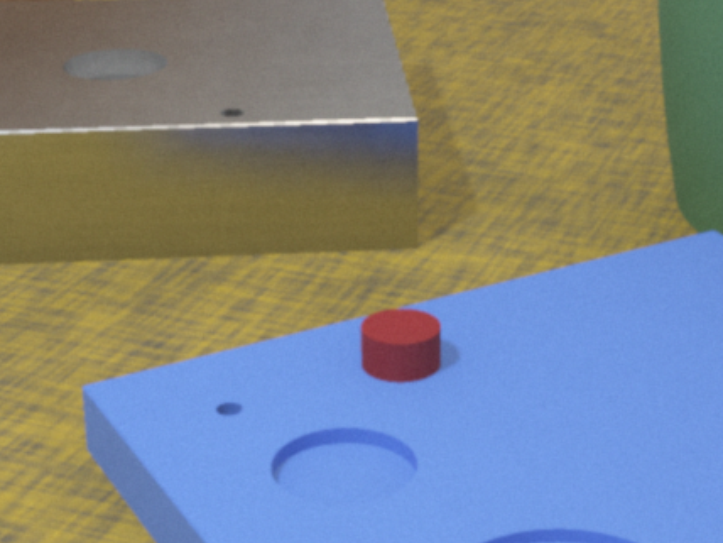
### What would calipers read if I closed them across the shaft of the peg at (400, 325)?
19 mm

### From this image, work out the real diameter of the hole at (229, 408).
6 mm

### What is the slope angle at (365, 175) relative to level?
90°

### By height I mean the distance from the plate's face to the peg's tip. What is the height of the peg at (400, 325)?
10 mm

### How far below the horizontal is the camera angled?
24°

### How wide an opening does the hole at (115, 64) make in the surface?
34 mm

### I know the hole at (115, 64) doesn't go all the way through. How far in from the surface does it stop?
9 mm

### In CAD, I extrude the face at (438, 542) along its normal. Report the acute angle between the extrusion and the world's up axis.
0°

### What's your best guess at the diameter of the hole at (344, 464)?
32 mm

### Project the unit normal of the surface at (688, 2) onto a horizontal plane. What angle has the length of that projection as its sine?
86°

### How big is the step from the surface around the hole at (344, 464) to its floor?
4 mm

